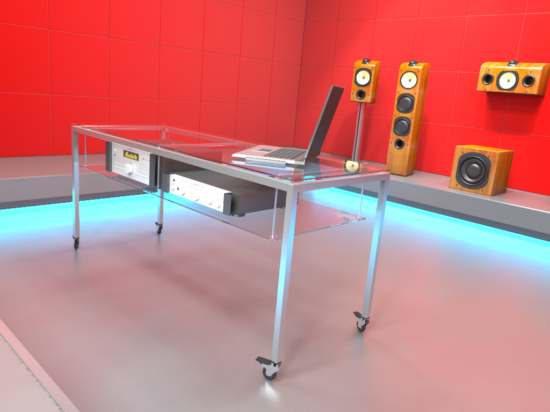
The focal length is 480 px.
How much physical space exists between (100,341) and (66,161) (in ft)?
7.93

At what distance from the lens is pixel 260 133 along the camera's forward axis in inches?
222

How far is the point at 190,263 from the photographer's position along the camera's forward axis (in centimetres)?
256

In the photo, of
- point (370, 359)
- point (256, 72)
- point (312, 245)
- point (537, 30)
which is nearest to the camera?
point (370, 359)

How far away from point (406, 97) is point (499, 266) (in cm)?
196

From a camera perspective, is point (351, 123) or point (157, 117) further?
point (351, 123)

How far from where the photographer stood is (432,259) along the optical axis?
297 cm

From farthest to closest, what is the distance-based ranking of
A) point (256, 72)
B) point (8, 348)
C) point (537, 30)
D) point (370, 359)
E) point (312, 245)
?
1. point (256, 72)
2. point (537, 30)
3. point (312, 245)
4. point (370, 359)
5. point (8, 348)

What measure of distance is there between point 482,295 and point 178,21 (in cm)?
362

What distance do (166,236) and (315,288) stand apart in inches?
42.4

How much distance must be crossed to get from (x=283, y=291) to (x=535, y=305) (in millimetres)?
1588

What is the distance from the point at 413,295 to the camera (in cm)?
239

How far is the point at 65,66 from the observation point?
3888 millimetres

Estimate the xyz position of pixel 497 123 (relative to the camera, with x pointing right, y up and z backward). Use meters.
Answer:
(2.02, 0.75, -4.34)

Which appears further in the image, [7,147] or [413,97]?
[413,97]

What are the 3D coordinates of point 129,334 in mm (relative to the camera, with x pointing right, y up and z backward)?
(-550, -487, -1804)

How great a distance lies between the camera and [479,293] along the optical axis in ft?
8.19

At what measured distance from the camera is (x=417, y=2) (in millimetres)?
4728

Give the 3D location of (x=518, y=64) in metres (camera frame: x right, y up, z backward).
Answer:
(2.04, 1.19, -4.00)

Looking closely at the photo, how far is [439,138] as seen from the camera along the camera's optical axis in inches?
186

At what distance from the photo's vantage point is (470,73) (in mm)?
4453

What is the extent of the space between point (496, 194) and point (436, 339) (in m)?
2.38

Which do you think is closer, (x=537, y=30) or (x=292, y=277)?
(x=292, y=277)
